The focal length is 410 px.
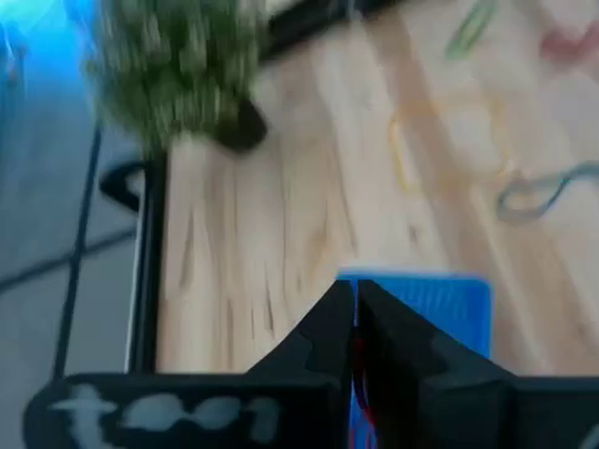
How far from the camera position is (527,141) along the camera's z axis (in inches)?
13.56

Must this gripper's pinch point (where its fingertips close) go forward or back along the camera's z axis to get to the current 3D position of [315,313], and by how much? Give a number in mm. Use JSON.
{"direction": "back", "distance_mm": 25}

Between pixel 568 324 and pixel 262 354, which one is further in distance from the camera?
pixel 262 354

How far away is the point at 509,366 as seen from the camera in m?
0.28

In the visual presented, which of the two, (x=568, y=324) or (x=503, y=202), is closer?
(x=568, y=324)

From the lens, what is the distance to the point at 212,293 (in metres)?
0.44

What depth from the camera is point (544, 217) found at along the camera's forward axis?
312 mm

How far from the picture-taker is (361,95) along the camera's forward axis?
0.46 metres

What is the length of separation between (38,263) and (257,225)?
2199mm

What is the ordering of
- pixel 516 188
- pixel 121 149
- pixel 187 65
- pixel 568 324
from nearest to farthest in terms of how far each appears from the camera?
1. pixel 568 324
2. pixel 516 188
3. pixel 187 65
4. pixel 121 149

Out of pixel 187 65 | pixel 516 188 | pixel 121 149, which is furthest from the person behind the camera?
pixel 121 149

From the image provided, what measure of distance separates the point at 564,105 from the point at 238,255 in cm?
34.7

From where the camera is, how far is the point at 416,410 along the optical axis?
2.37 inches

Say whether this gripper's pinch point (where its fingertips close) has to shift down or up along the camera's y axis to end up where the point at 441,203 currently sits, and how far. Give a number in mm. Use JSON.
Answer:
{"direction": "up", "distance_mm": 39}

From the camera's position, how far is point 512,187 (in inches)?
13.17

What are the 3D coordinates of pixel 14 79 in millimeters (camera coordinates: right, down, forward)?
(-2437, -1245, 3570)

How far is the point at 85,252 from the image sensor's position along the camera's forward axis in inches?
80.07

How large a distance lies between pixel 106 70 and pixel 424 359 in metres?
0.39

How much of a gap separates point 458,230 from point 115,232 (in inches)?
76.21

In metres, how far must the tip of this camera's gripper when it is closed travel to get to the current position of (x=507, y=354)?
0.24

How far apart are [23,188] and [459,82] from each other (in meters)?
2.93

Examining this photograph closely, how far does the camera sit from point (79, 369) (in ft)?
5.63

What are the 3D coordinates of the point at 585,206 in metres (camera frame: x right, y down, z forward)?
(0.223, -0.014, 0.301)

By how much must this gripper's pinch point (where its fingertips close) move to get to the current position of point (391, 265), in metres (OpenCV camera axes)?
(0.066, 0.016, 0.250)

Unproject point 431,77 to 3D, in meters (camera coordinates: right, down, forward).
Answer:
(0.140, -0.156, 0.423)

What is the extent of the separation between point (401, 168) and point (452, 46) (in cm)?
15.4

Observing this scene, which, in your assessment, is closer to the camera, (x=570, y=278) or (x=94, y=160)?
(x=570, y=278)
